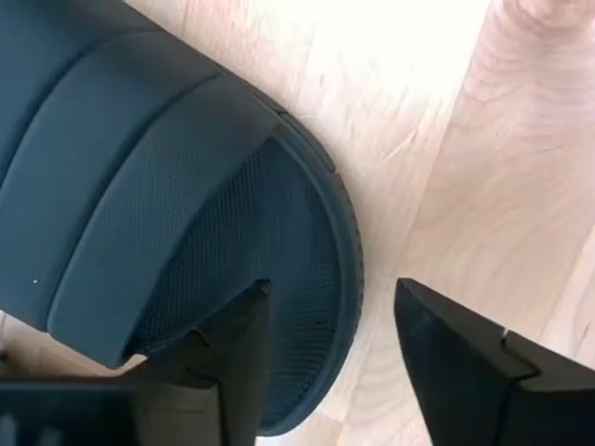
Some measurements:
Q: Is distance camera to the strap @ (72, 161) smaller than 5.8 cm?
A: no
Q: The point at (431, 371) vs the point at (253, 83), which is nearer the lens?
A: the point at (431, 371)
Q: In the actual world, the point at (215, 255) is how far from the strap @ (72, 161)?
A: about 4.2 cm
Q: The point at (1, 249) is how far from the point at (431, 371)?
A: about 10.6 cm
Q: Guess how far the point at (1, 249) is from the lens.
A: about 9.8 cm
